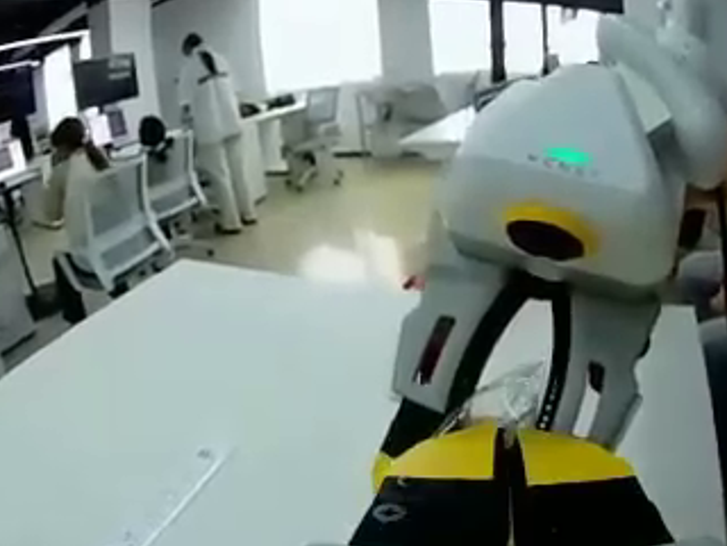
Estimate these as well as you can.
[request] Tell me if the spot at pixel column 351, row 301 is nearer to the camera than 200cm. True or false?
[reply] true
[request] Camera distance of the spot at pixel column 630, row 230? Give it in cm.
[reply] 11cm
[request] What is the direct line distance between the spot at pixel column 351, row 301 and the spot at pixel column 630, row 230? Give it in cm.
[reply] 82cm
